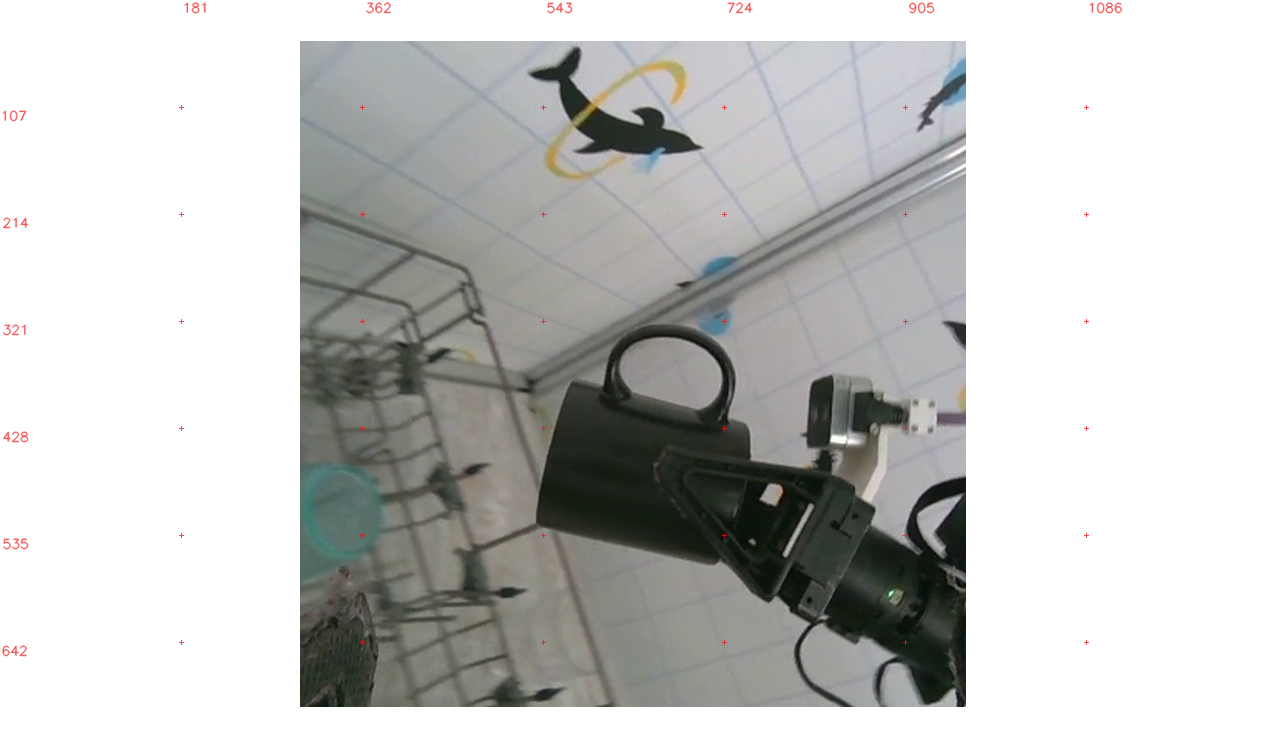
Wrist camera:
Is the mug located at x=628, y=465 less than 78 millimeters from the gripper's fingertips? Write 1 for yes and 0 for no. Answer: 0
